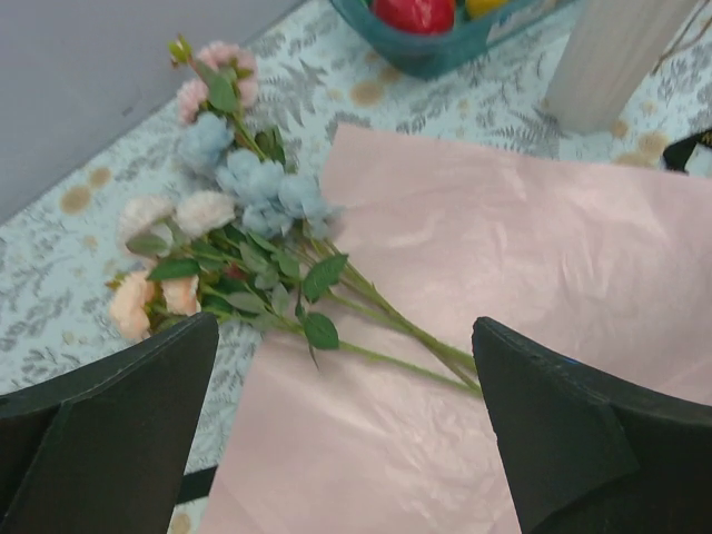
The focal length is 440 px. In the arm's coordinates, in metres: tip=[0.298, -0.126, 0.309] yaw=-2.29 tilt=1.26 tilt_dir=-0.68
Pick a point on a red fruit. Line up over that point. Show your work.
Red fruit: at (424, 17)
Spot straight below the gripper: (380, 401)
Offset right in the image ≈ 0.061 m
Offset up in the image ≈ 0.391 m
Image right, in the arm's axes = (cos(yaw), sin(yaw)) = (cos(-2.29), sin(-2.29)) = (-0.659, -0.752)
Image up, in the arm's axes = (-sin(yaw), cos(yaw)) = (0.752, -0.659)
Move = offset right * image right + offset up * image up = 0.061 * (-0.659, -0.752) + 0.391 * (0.752, -0.659) = (0.254, -0.304) m
New position = tip + move = (0.298, -0.126) + (0.254, -0.304) = (0.552, -0.430) m
Distance to move = sqrt(0.254^2 + (-0.304)^2) = 0.396 m
Lined up before the move (within 0.02 m)? 0.396 >= 0.02, so no
